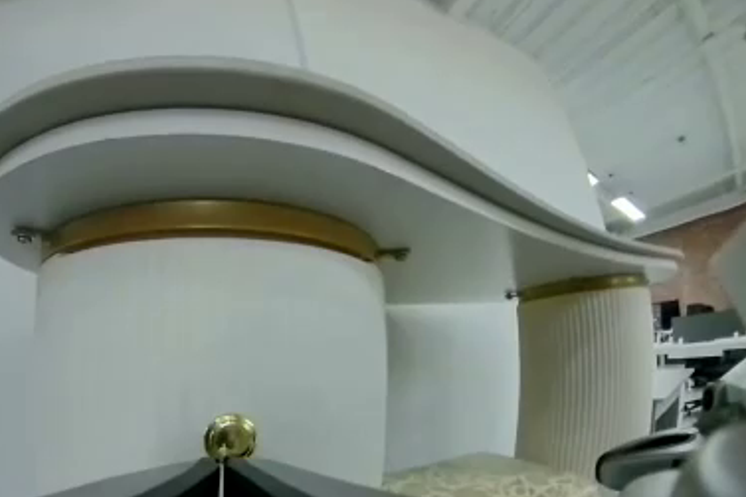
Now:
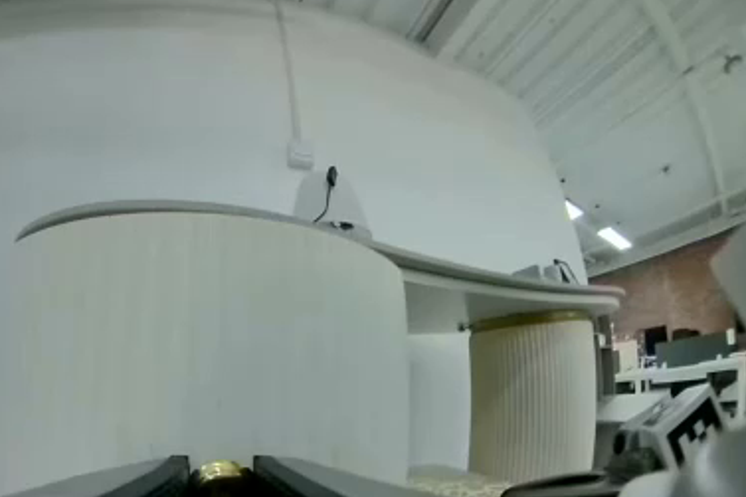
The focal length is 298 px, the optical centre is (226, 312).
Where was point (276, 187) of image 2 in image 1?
hidden
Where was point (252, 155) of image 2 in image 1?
hidden
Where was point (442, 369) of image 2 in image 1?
[484, 344]
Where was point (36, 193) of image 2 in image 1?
hidden
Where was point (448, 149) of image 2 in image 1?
[467, 108]
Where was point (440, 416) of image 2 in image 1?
[473, 396]
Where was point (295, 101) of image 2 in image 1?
[303, 55]
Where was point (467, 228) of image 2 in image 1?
hidden
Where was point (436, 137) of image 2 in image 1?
[454, 95]
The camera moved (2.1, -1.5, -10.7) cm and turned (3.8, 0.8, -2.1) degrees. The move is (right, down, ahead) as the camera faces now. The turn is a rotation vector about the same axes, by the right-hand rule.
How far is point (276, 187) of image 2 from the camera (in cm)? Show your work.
In image 1: hidden, so can't triangulate
Depth ≈ 92.8 cm
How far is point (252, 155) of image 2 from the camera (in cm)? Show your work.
In image 1: hidden, so can't triangulate
Depth ≈ 94.4 cm
